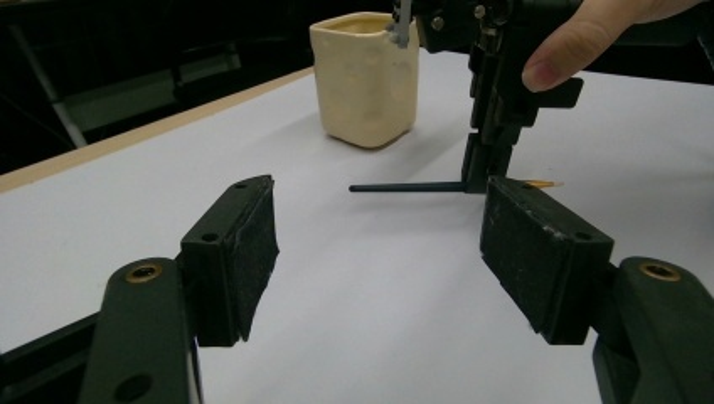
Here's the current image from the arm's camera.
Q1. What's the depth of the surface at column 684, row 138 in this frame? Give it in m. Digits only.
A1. 0.348

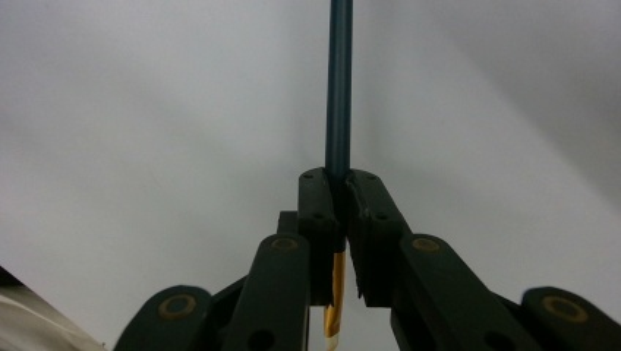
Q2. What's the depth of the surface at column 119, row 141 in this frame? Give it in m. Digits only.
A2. 0.131

